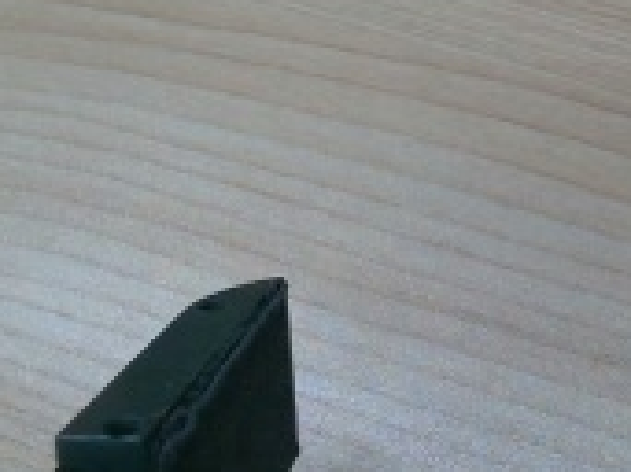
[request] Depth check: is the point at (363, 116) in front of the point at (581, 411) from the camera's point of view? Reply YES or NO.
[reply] NO.
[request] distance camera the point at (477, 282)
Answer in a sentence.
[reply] The distance between the lens and the point at (477, 282) is 12.9 centimeters.
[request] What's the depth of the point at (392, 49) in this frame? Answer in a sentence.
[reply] Along the camera's viewing axis, the point at (392, 49) is 16.0 centimeters out.
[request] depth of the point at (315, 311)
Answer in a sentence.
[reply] The depth of the point at (315, 311) is 13.3 centimeters.
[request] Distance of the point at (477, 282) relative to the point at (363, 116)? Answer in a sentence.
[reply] distance from the point at (363, 116) to the point at (477, 282) is roughly 4.2 centimeters
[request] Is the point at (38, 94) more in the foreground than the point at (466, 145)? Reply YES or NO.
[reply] NO.
